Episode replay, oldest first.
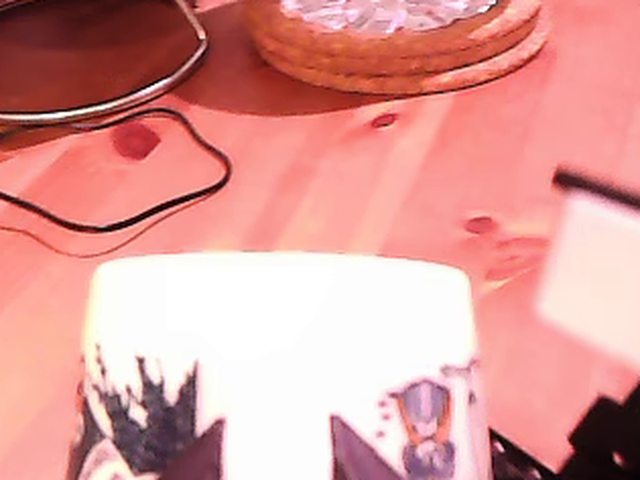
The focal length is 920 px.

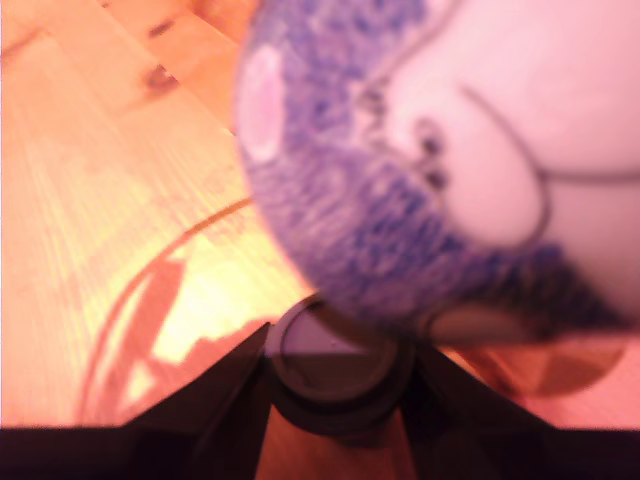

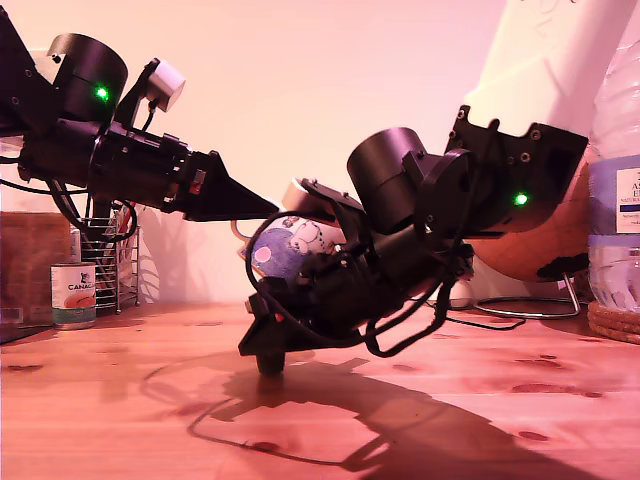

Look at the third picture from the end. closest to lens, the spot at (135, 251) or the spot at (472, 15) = The spot at (135, 251).
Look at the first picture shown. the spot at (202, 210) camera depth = 45.0 centimetres.
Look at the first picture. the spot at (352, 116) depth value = 51.9 centimetres.
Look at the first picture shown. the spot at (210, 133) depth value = 51.2 centimetres.
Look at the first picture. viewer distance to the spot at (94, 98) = 54.8 centimetres.
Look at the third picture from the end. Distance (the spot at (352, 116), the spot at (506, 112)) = 8.4 centimetres.
